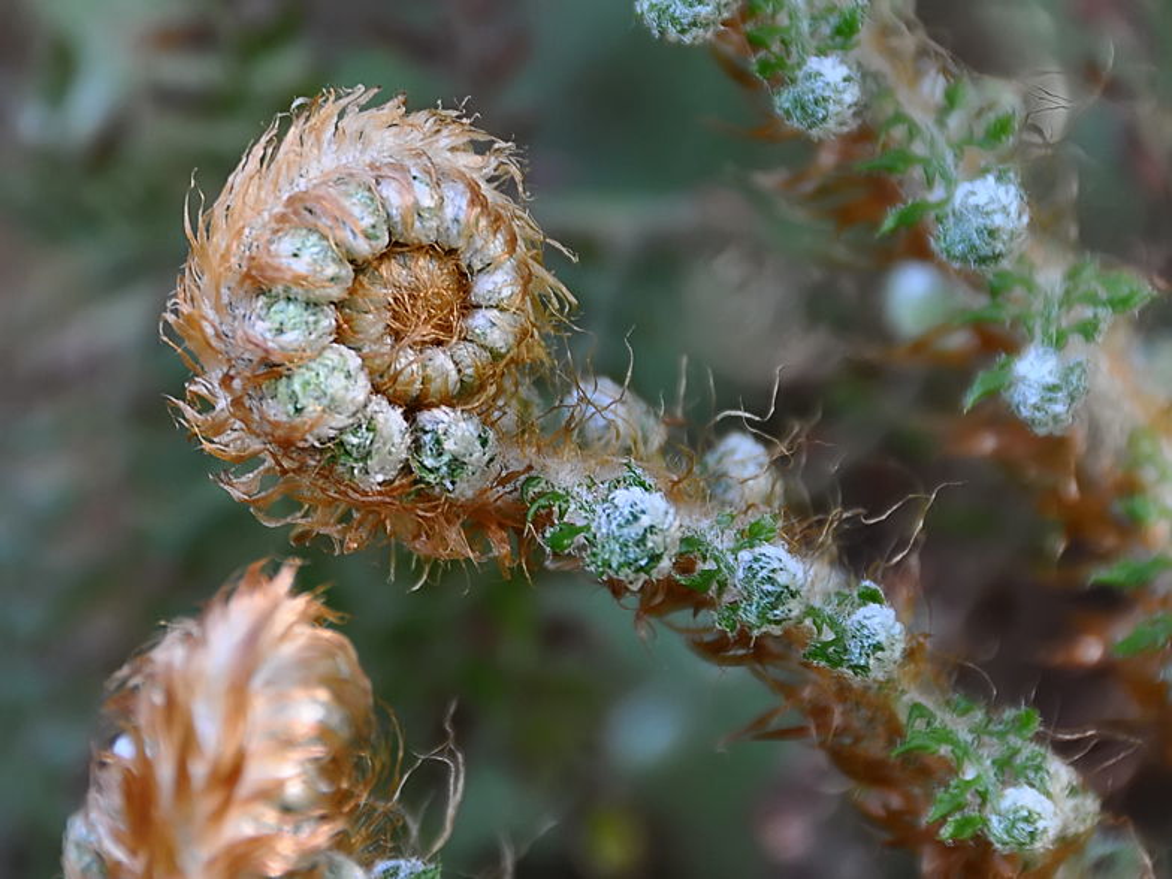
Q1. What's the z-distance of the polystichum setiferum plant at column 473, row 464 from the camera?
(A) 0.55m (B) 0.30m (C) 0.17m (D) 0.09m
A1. D

